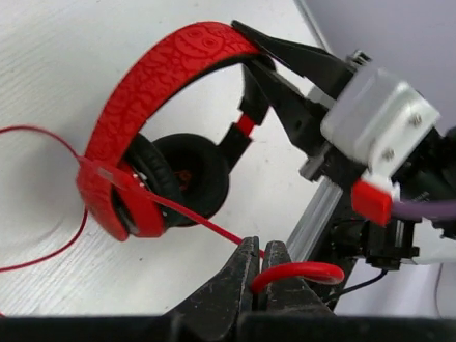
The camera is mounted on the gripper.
Q1. Give me the longest visible dimension of the headphones at (x=184, y=168). Give it in millimeters. Roughly is fine. Just the number.
A1. 178

Q2. What distance is the headphones at (x=184, y=168) from the camera at? Give it in millimeters. Roughly is fine. Just the number.
A2. 332

